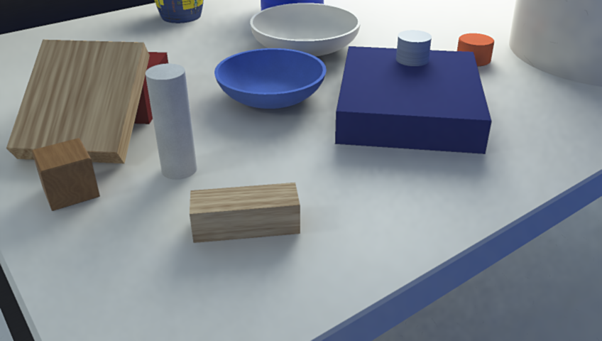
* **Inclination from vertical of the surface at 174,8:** 10°
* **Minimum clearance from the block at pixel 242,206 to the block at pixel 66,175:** 7.3 cm
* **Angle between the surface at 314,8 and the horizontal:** 80°
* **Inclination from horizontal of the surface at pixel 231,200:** 0°
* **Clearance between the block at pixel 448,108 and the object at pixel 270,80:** 1.6 cm
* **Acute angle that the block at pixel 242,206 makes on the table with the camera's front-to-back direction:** 83°
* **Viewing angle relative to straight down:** 56°
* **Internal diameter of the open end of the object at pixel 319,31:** 11.0 cm
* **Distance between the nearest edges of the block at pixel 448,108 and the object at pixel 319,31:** 2.0 cm
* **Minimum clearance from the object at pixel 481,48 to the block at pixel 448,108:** 3.4 cm
